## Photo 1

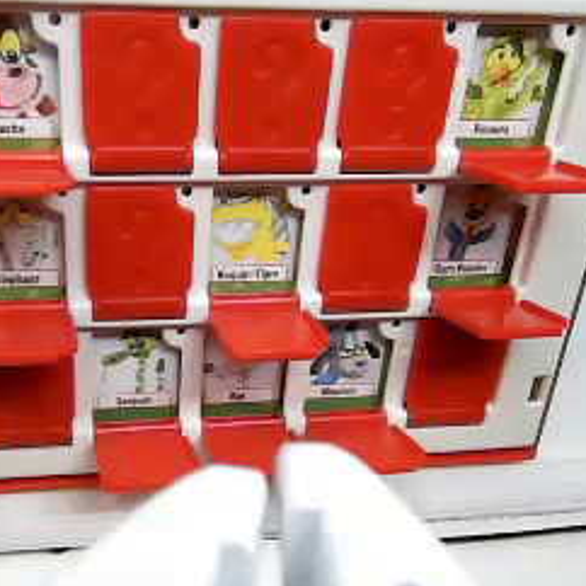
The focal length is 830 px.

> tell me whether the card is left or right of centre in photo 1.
right
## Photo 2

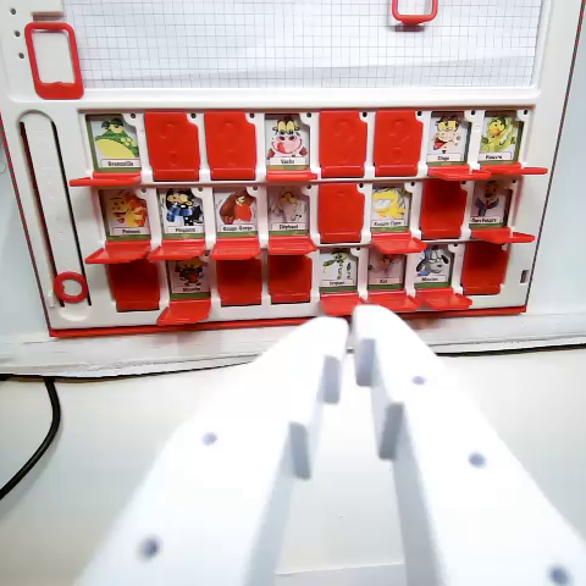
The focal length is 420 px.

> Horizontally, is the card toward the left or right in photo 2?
left
